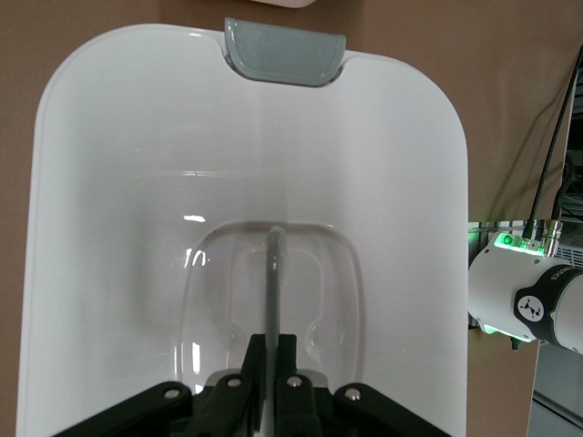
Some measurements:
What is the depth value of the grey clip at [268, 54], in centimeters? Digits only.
18.3
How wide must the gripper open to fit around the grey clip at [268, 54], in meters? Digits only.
0.028
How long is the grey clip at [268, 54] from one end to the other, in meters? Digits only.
0.060
